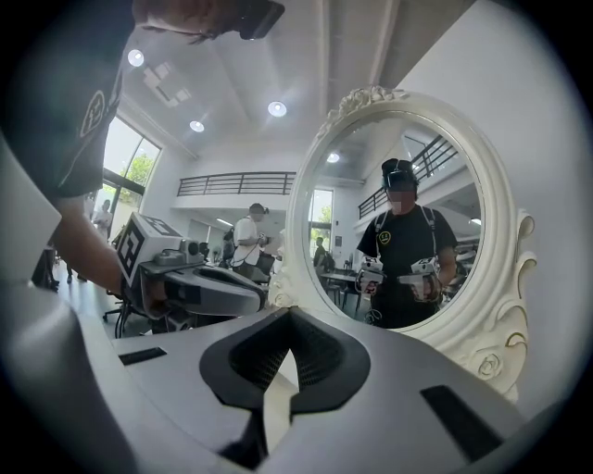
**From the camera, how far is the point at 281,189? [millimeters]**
3497 mm

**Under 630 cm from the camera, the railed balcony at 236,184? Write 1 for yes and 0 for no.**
1

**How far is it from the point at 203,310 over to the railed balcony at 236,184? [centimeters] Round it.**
402 cm

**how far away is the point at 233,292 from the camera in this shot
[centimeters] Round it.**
12 cm

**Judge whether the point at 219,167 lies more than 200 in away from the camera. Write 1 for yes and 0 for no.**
0

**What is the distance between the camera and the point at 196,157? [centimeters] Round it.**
365 cm

